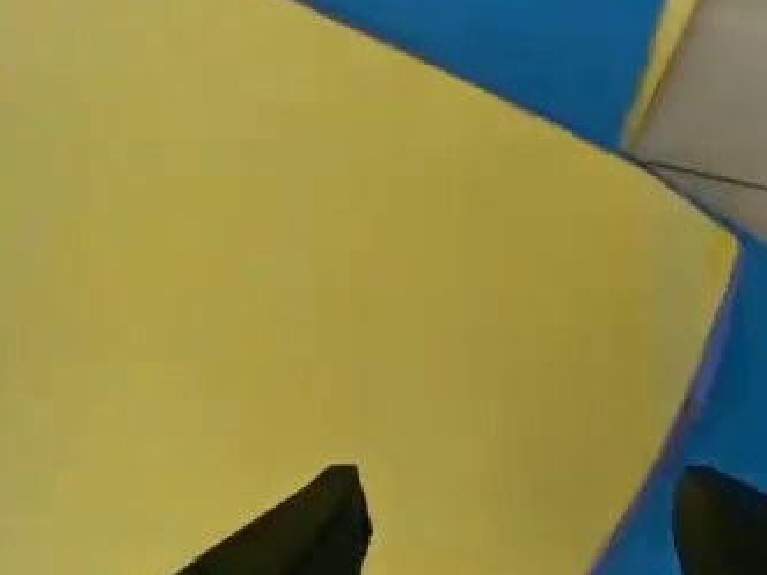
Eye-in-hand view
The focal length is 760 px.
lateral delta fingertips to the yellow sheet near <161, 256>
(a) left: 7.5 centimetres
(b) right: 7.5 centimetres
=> (a)
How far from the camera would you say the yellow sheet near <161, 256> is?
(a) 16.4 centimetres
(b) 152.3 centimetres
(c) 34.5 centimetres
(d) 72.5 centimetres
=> (a)
